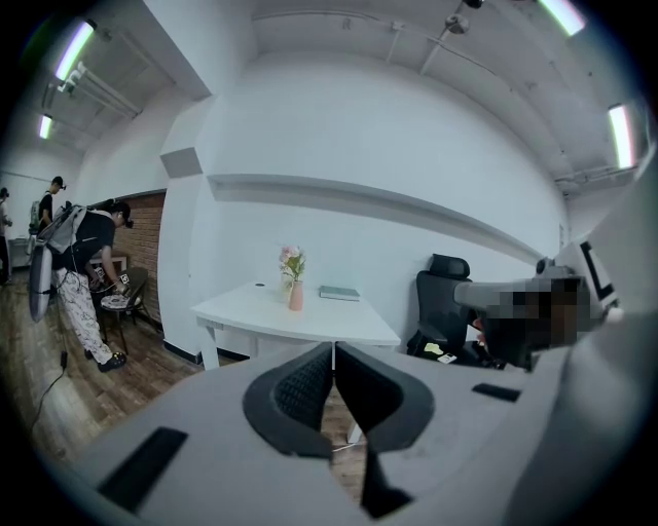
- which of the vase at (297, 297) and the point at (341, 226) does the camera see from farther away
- the point at (341, 226)
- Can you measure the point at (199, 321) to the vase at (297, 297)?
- 42 cm
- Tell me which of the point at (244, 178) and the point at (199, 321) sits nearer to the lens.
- the point at (199, 321)
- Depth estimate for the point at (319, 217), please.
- 107 cm
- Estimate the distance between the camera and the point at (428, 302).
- 100 cm
